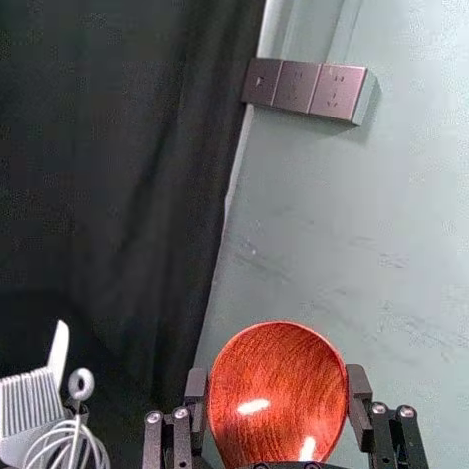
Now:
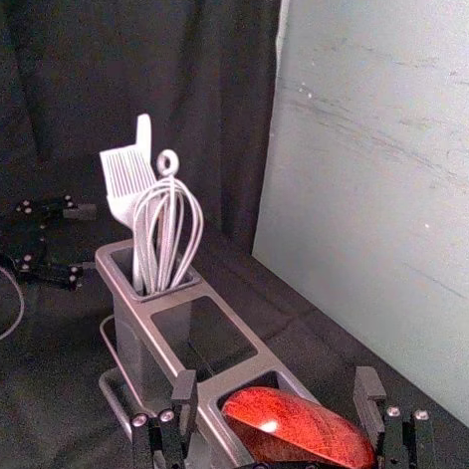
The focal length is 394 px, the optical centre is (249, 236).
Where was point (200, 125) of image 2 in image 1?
[143, 268]
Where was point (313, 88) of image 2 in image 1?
[257, 245]
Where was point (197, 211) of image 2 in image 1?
[104, 460]
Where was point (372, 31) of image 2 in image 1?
[313, 206]
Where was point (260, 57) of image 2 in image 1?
[209, 211]
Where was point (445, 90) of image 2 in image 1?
[378, 268]
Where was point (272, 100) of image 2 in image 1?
[217, 250]
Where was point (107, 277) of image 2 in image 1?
out of view
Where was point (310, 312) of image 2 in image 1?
out of view
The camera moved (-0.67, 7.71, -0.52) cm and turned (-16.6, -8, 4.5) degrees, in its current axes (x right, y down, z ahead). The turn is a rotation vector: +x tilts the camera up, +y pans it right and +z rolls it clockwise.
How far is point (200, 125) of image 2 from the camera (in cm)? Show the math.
In image 1: (143, 268)
Lens distortion: small
Corrected for the turn = (143, 268) rotated by (16.6, 8, -4.5) degrees = (198, 159)
Parallax in y = 159 - 125 = 34 px
Pixels from centre = 159 - 236 = -77 px
Depth = (focal length * move down - pixels from centre * move ahead) / parallax = (394 * 7.71 - (-77) * (-0.52)) / 34 = (3037.74 - 40.04) / 34 = 2997.7 / 34 = 88.2 cm
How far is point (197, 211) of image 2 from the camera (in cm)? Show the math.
In image 1: (104, 460)
Lens distortion: small
Corrected for the turn = (104, 460) rotated by (16.6, 8, -4.5) degrees = (187, 329)
Parallax in y = 329 - 211 = 118 px
Pixels from centre = 329 - 236 = 93 px
Depth = (focal length * move down - pixels from centre * move ahead) / parallax = (394 * 7.71 - 93 * (-0.52)) / 118 = (3037.74 - (-48.36)) / 118 = 3086.1 / 118 = 26.2 cm
